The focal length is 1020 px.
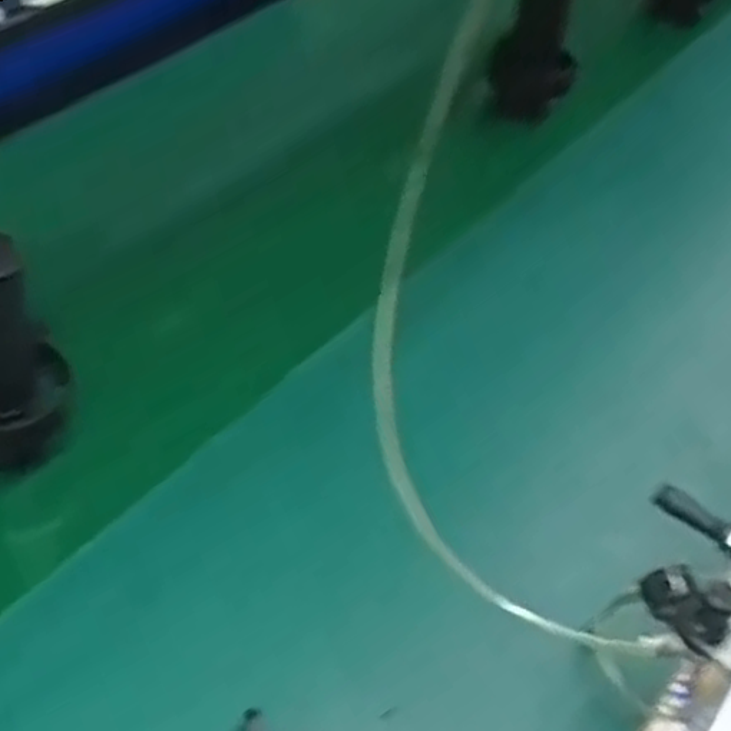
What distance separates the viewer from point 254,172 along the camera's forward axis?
82.1cm

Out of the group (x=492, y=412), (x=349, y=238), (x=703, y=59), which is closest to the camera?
(x=349, y=238)

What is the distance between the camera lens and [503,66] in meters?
1.168

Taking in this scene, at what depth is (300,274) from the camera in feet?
2.654

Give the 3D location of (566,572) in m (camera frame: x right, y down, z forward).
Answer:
(0.209, 0.215, 1.055)

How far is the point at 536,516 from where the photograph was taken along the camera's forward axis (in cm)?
106.2

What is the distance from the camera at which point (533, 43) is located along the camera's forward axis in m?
1.139

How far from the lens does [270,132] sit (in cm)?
82.2

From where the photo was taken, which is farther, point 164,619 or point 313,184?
point 313,184

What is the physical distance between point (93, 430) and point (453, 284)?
1.394 feet

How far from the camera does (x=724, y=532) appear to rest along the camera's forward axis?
62.3 centimetres

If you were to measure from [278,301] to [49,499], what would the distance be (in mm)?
235

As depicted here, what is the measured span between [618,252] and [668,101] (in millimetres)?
243

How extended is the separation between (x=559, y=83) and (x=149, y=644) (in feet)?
2.499

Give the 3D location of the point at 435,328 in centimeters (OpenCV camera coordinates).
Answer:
(7.5, -4.0, 110.4)

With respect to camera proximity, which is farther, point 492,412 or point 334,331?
point 492,412

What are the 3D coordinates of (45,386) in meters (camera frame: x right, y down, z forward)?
(-0.211, 0.014, 0.665)

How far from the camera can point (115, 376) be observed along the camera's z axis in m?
0.875

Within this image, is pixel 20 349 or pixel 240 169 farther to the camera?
pixel 240 169

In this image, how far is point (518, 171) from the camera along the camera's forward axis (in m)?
1.112

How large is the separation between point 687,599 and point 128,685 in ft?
1.122

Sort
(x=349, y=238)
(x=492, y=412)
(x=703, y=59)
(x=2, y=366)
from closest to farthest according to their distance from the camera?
1. (x=2, y=366)
2. (x=349, y=238)
3. (x=492, y=412)
4. (x=703, y=59)

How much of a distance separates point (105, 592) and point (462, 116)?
0.697 meters
